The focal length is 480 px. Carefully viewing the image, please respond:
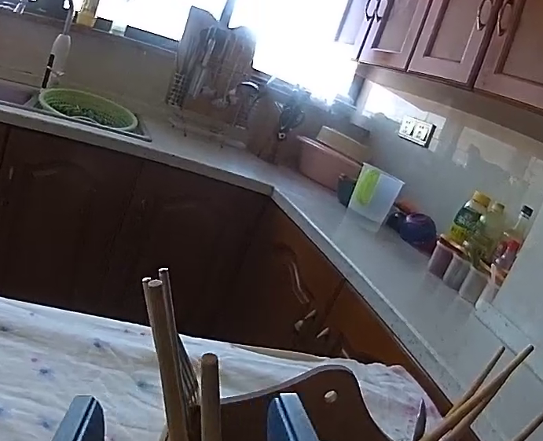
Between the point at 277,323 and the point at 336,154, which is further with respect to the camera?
the point at 336,154

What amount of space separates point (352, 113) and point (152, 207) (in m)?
1.136

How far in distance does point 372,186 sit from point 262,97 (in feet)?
1.875

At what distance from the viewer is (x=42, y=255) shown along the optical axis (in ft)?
3.930

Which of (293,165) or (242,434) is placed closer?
(242,434)

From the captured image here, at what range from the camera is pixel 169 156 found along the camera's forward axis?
1.224 m

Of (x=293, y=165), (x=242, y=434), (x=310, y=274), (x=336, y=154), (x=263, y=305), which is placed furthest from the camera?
(x=293, y=165)

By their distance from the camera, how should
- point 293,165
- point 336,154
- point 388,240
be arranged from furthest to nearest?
point 293,165 > point 336,154 > point 388,240

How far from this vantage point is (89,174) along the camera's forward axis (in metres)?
1.169

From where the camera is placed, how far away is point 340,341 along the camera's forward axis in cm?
89.9

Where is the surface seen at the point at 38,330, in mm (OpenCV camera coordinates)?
(-226, 105, 425)

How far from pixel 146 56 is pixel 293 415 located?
1.695m

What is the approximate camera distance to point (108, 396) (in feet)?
1.288

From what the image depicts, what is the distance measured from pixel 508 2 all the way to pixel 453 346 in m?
0.862

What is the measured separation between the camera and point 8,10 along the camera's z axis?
54.32 inches

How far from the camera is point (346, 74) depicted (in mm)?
2064

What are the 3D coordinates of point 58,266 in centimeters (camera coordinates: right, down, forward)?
(-57.6, 11.7, 122.5)

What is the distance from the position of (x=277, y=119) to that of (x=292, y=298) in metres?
0.796

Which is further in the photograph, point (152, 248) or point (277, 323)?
point (152, 248)

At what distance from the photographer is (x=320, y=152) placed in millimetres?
1704

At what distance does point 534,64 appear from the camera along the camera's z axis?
3.124 feet

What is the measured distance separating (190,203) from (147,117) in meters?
0.486

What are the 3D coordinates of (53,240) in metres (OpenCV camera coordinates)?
(-0.575, 0.046, 1.194)
